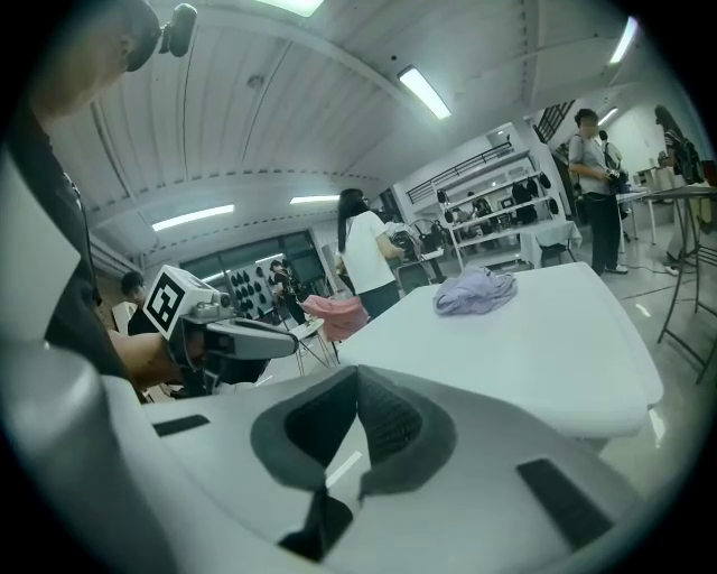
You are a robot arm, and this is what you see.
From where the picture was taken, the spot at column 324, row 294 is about 5.05 metres away.
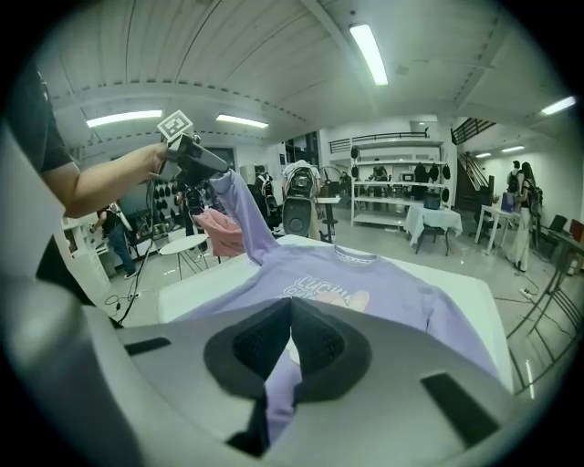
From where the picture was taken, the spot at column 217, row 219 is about 1.91 metres away.
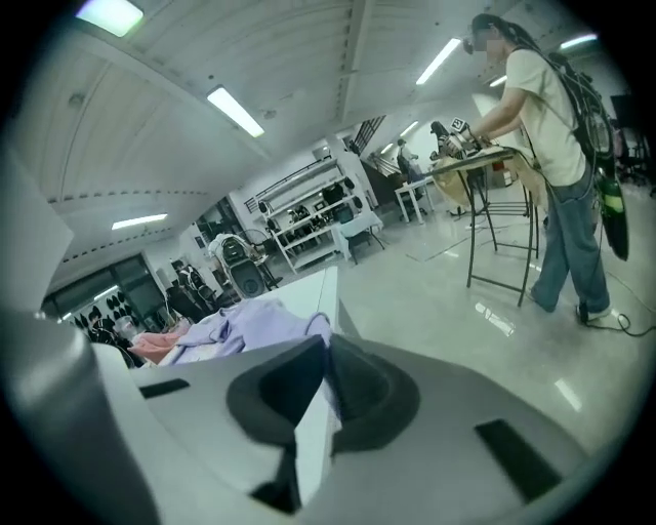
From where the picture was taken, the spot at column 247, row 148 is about 2.46 metres away.
